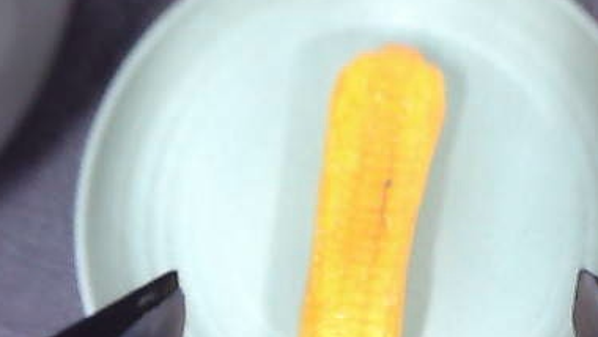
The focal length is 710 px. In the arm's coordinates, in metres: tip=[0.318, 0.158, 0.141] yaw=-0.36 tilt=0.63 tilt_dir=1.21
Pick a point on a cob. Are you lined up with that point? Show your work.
Cob: at (370, 249)
Where the gripper would land if lowered straight down: (375, 309)
Gap right in the picture ≈ -0.002 m
Gap up in the picture ≈ 0.019 m
Picture right, in the arm's axes = (cos(yaw), sin(yaw)) = (cos(-0.36), sin(-0.36)) = (0.936, -0.352)
Picture up, in the arm's axes = (-sin(yaw), cos(yaw)) = (0.352, 0.936)
Move = gap right * picture right + gap up * picture up = -0.002 * (0.936, -0.352) + 0.019 * (0.352, 0.936) = (0.005, 0.018) m
Goal = tip + move = (0.318, 0.158) + (0.005, 0.018) = (0.323, 0.176) m
Distance to move = sqrt(0.005^2 + 0.018^2) = 0.019 m
Lined up (within 0.02 m)? 0.019 < 0.02, so yes
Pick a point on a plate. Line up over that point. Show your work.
Plate: at (557, 107)
Where the gripper would land if lowered straight down: (375, 309)
Gap right in the picture ≈ 0.066 m
Gap up in the picture ≈ 0.075 m
Picture right, in the arm's axes = (cos(yaw), sin(yaw)) = (cos(-0.36), sin(-0.36)) = (0.936, -0.352)
Picture up, in the arm's axes = (-sin(yaw), cos(yaw)) = (0.352, 0.936)
Move = gap right * picture right + gap up * picture up = 0.066 * (0.936, -0.352) + 0.075 * (0.352, 0.936) = (0.088, 0.047) m
Goal = tip + move = (0.318, 0.158) + (0.088, 0.047) = (0.406, 0.205) m
Distance to move = sqrt(0.088^2 + 0.047^2) = 0.100 m
Lined up before moving (within 0.02 m)? 0.100 >= 0.02, so no
